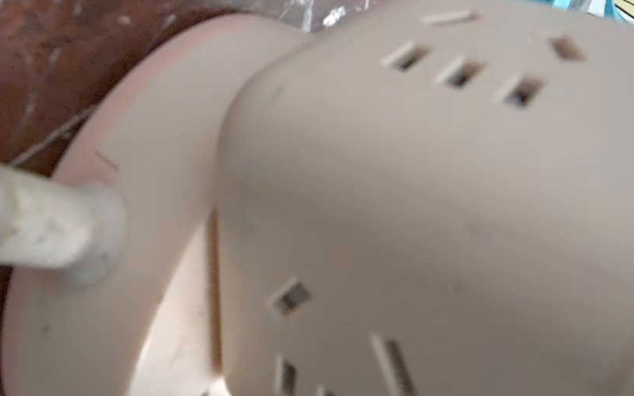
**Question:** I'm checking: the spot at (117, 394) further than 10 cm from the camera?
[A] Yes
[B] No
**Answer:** B

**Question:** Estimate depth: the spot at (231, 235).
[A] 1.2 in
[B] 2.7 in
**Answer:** B

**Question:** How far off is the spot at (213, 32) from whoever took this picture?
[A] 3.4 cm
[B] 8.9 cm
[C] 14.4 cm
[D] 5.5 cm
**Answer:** B

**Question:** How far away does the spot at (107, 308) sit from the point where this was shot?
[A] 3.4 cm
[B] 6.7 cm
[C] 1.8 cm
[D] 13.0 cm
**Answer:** B

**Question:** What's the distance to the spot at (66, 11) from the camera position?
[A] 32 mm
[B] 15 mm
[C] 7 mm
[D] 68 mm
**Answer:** D

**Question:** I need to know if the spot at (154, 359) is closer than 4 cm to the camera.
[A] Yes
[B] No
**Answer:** B

